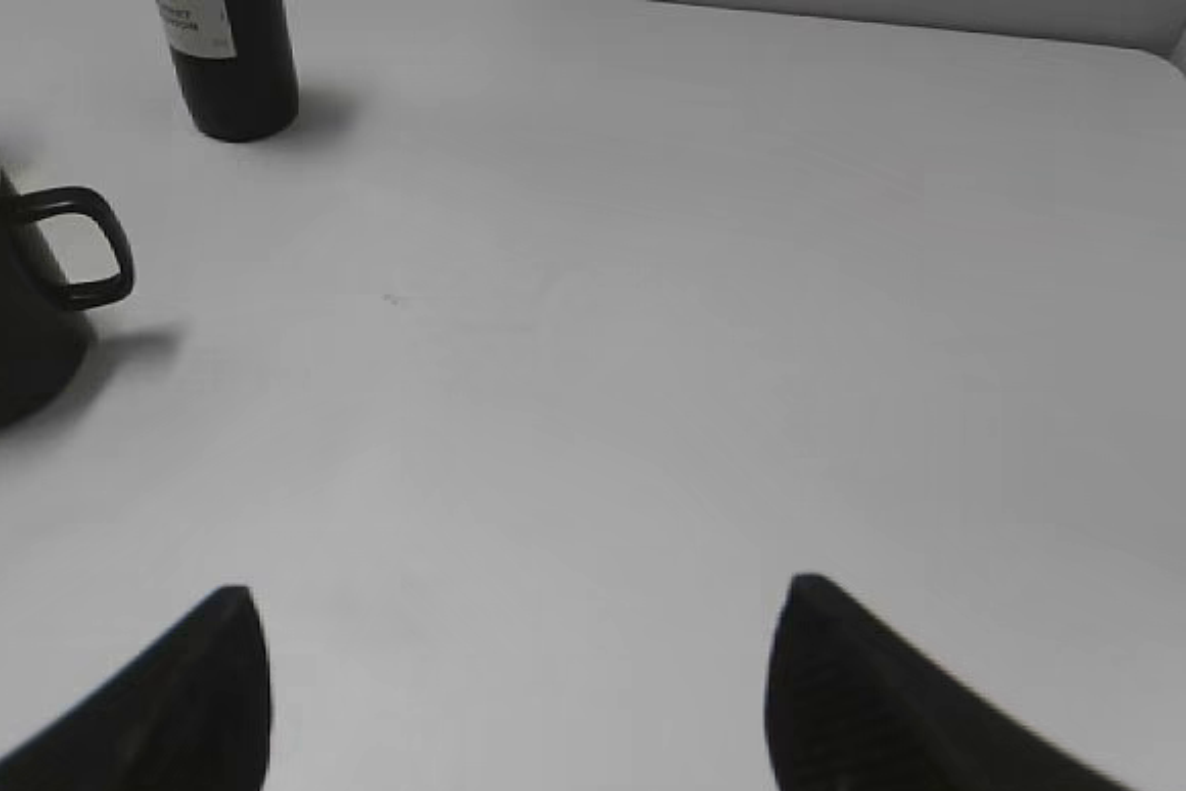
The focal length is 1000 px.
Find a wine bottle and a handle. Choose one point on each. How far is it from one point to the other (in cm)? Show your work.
Wine bottle: at (230, 45), depth: about 48.3 cm
Handle: at (37, 205), depth: about 37.5 cm
Difference across the image: about 11.0 cm
Depth difference = 48.3 - 37.5 = 10.8 cm
Straight-line distance = sqrt(difference across the image^2 + depth difference^2) = sqrt(11.0^2 + 10.8^2) = 15.4 cm
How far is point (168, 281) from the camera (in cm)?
45.5
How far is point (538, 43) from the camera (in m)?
0.588
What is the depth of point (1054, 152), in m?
0.526
